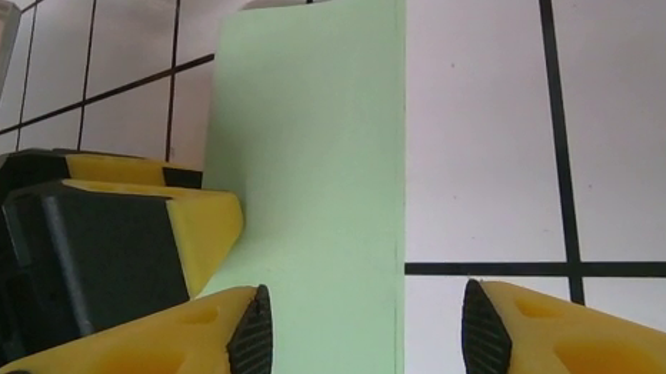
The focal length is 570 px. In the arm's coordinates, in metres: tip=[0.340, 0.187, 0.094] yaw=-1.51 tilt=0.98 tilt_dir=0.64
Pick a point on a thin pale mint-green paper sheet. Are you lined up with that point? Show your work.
Thin pale mint-green paper sheet: pixel (306, 114)
Spot straight below the gripper: (559, 298)
Offset right in the image ≈ -0.094 m
Offset up in the image ≈ 0.071 m
Image right, in the arm's axes = (cos(yaw), sin(yaw)) = (cos(-1.51), sin(-1.51)) = (0.061, -0.998)
Image up, in the arm's axes = (-sin(yaw), cos(yaw)) = (0.998, 0.061)
Move = offset right × image right + offset up × image up = -0.094 × (0.061, -0.998) + 0.071 × (0.998, 0.061) = (0.065, 0.098) m
Target = tip + move = (0.340, 0.187) + (0.065, 0.098) = (0.405, 0.285) m
Length of the move = √(0.065² + 0.098²) = 0.118 m
Lined up (within 0.02 m)? 0.118 ≥ 0.02, so no
